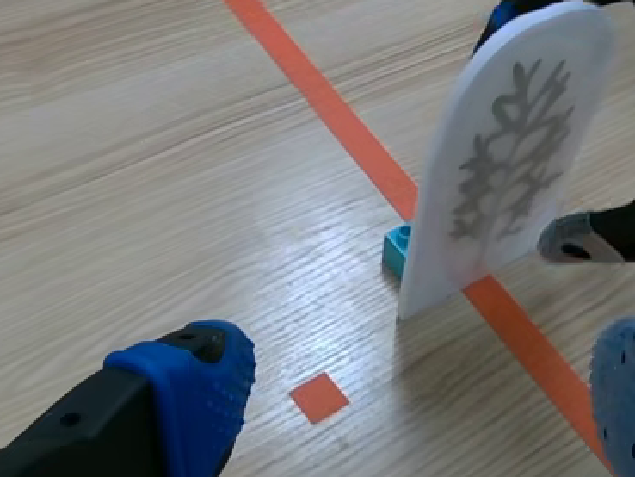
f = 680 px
Prompt: Say the depth of the surface at <47, 78>. In metres, please. A rough figure will do.
Response: 0.42 m

Prompt: What's the range from the camera to the surface at <265, 173> in metres? A rough figure will do.
Response: 0.38 m

Prompt: State how much farther from the camera the surface at <64, 117> is than the surface at <403, 374>. In metres, please. A rough figure will do.
Response: 0.10 m

Prompt: i need the depth for the surface at <131, 209>
In metres, please. A rough figure will do.
Response: 0.37 m

Prompt: How far back from the lens is the surface at <231, 228> in metres? A rough figure will do.
Response: 0.36 m

Prompt: Guess how far the surface at <16, 12> is from the lens. In metres, please. A rough figure will do.
Response: 0.46 m

